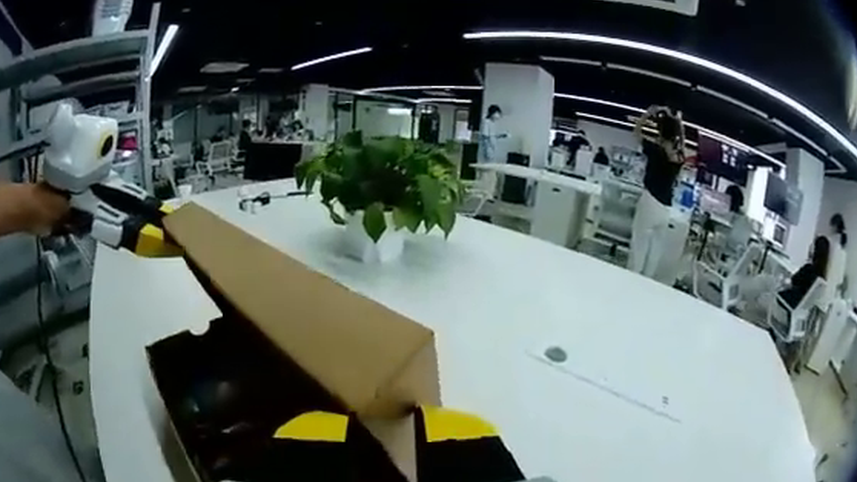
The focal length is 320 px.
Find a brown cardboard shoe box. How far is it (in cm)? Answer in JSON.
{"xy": [298, 346], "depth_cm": 12.6}
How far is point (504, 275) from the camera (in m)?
0.715
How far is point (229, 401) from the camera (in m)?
0.308
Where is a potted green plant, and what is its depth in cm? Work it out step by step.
Position in the image: (390, 186)
Edge pixels: (351, 134), (411, 233)
Apparent size = √((411 - 351)² + (233 - 134)²) = 116 px
True size ≈ 24.3 cm
Depth = focal length · true size / apparent size = 320 · 24.3 / 116 = 67.0 cm
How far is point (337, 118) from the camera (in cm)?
614.8
